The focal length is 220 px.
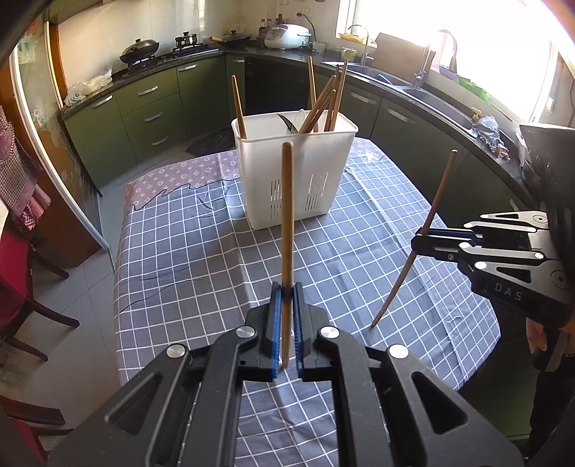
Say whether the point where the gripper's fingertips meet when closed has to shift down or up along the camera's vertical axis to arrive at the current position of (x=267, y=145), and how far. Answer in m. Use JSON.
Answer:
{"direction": "up", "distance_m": 0.127}

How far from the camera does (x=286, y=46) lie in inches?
43.95

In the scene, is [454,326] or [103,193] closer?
[454,326]

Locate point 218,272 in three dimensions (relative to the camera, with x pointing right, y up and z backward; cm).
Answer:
(-9.2, -5.1, -29.0)

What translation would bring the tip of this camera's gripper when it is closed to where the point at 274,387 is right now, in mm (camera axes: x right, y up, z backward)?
(-12, -138, -77)

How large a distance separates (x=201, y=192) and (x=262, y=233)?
0.485 ft

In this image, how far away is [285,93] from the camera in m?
1.087

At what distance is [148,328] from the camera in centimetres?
23.3

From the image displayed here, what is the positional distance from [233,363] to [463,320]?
375 mm

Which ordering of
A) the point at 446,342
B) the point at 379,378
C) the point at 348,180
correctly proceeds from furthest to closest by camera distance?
the point at 348,180, the point at 446,342, the point at 379,378

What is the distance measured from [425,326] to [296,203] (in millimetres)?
263

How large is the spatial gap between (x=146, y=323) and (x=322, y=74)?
1.120 meters

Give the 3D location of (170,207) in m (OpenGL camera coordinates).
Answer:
(-0.205, 0.050, -0.354)

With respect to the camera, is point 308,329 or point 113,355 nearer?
point 308,329

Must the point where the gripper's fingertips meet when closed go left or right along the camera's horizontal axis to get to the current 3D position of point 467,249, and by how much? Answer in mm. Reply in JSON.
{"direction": "right", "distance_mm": 124}

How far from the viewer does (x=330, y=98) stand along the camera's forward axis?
18.4 cm

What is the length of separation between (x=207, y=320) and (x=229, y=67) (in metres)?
1.748

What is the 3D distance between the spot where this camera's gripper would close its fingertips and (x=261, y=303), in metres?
0.151

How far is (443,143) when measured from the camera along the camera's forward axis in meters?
0.609

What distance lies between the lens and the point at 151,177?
0.400 metres

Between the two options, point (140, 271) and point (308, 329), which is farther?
point (140, 271)

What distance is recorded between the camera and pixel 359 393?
0.162 ft

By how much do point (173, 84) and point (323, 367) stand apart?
1756 mm

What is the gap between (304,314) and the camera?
9.4 centimetres

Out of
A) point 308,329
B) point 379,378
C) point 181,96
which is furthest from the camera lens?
point 181,96

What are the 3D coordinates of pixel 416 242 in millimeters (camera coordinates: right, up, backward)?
(108, -6, -159)

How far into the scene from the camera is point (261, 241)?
323 mm
